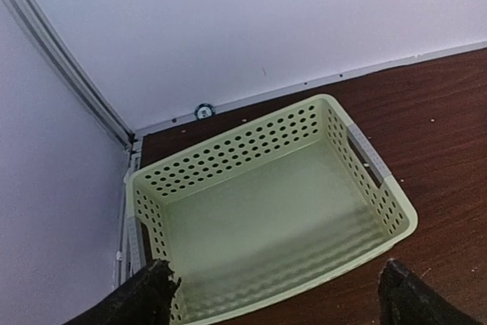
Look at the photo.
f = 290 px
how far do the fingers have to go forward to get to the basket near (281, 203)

23.6 cm in the pointing direction.

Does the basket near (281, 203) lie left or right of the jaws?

Should be right.

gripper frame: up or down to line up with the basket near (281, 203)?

It's down in the gripper's frame.

